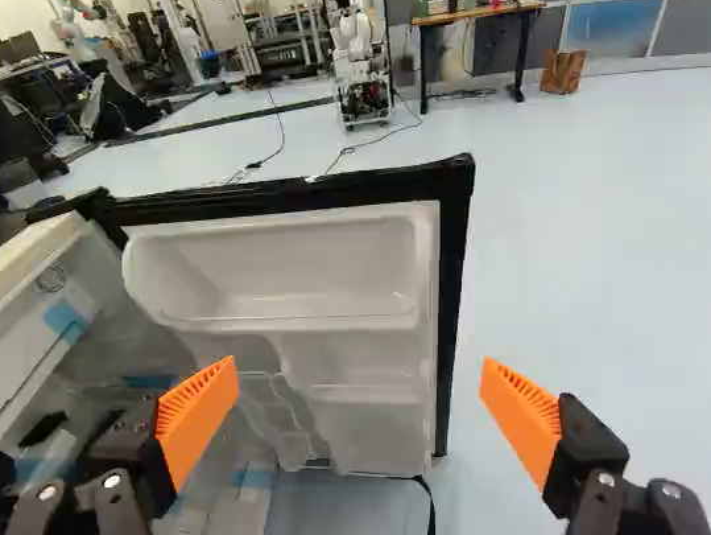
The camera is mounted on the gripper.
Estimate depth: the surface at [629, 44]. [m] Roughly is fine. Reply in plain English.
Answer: 3.0 meters from the camera.
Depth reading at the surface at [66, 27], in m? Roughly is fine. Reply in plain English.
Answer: Depth: 4.5 meters.
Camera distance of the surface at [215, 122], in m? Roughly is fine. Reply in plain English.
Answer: Estimated at 4.2 meters.
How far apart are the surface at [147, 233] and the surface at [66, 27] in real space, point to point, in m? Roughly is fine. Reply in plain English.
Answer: That's roughly 6.4 meters.
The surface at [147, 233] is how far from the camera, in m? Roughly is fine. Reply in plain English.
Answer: The camera is 0.4 meters from the surface at [147, 233].
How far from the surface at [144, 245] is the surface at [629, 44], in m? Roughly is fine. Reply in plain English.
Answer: It comes to 4.4 meters.
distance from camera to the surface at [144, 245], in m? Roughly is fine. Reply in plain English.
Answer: Depth: 0.4 meters.
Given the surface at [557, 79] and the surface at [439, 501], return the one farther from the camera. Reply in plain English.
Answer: Probably the surface at [557, 79].
